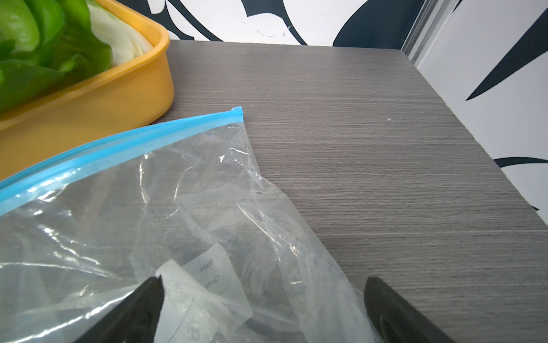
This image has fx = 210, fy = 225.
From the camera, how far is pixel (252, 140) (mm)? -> 222
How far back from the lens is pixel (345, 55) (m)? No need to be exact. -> 0.36
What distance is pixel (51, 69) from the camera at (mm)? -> 140
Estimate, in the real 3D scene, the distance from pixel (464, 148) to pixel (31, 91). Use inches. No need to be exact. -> 15
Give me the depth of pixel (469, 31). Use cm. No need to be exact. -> 32
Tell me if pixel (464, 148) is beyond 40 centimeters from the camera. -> No.
